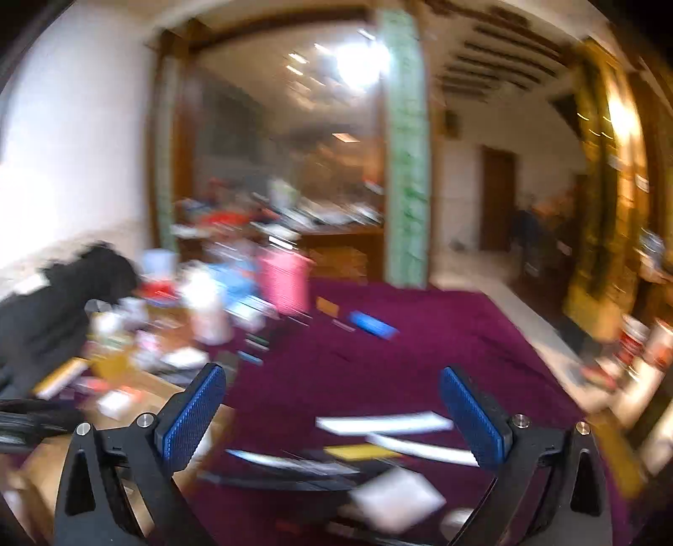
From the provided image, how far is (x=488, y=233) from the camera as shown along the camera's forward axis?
13.699ft

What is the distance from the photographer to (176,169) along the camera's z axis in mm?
1230

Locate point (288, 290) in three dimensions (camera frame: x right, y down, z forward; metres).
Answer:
(-0.097, 0.004, 0.560)

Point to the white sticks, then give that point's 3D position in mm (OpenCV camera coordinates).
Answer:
[383,422], at (61, 161, 277)

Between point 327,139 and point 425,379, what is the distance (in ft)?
4.21

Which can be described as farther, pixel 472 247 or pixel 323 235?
pixel 472 247

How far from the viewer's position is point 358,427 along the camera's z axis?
0.28m

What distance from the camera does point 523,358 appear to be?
0.36 m

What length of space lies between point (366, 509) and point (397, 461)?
76mm

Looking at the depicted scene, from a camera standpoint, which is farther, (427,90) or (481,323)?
(427,90)

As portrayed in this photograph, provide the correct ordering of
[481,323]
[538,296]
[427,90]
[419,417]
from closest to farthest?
[419,417] < [481,323] < [427,90] < [538,296]

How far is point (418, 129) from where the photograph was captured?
1.12m

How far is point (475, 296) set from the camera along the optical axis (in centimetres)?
64.3

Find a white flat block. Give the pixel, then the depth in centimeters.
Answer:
(398,500), 16.6 centimeters

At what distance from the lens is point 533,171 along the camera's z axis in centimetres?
346.2

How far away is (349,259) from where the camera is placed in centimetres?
128.1

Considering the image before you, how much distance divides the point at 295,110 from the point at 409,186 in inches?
30.01

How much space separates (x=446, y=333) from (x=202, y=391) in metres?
0.49

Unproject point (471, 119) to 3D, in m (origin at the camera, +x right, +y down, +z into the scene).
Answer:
(2.483, -3.050, 3.388)
